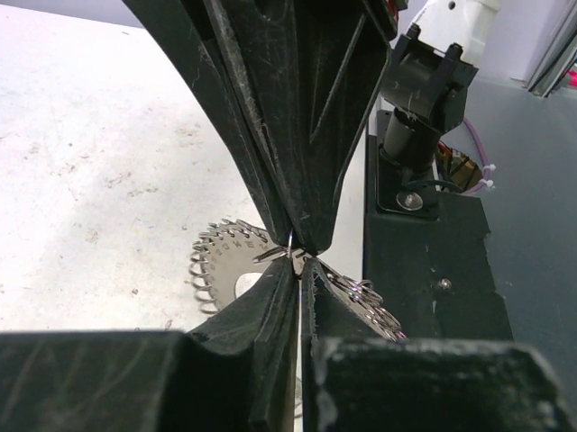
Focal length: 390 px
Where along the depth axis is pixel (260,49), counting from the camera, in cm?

10.4

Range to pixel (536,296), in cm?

36.3

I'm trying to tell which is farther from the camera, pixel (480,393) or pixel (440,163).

pixel (440,163)

